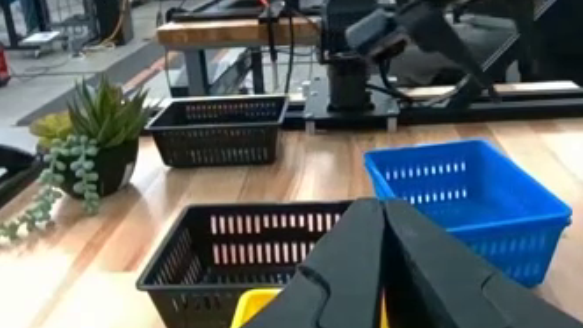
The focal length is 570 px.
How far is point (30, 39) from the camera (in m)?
4.649
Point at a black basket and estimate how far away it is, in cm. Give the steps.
Pixel: (215, 132)
Edge pixels: (152, 134), (278, 129)
Apparent size = sqrt((278 - 152)**2 + (134 - 129)**2) = 126 px
Real size ~ 14.1 cm
Distance = focal length * real size / apparent size = 570 * 14.1 / 126 = 63.8 cm
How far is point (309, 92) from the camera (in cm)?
84.0
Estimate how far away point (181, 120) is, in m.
0.727
